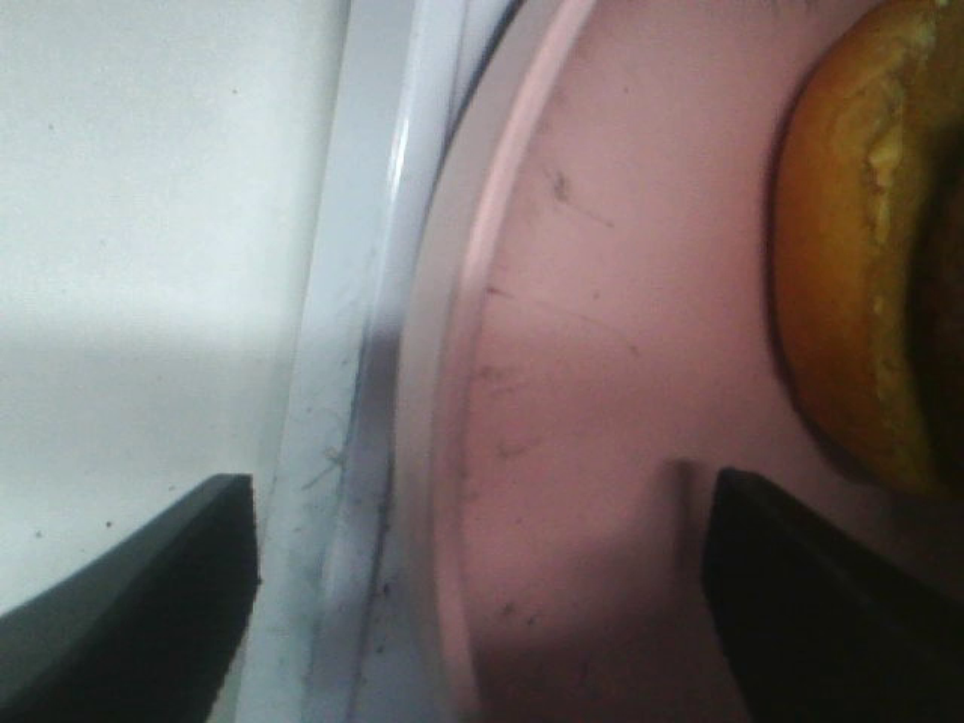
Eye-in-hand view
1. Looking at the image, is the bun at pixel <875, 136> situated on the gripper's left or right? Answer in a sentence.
Aligning the TCP with the bun at pixel <875, 136> requires a shift to the right.
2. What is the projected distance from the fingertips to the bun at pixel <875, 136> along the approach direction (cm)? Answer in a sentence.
Depth-wise, along the approach, the bun at pixel <875, 136> lies in front of the fingers by 2.9 centimeters.
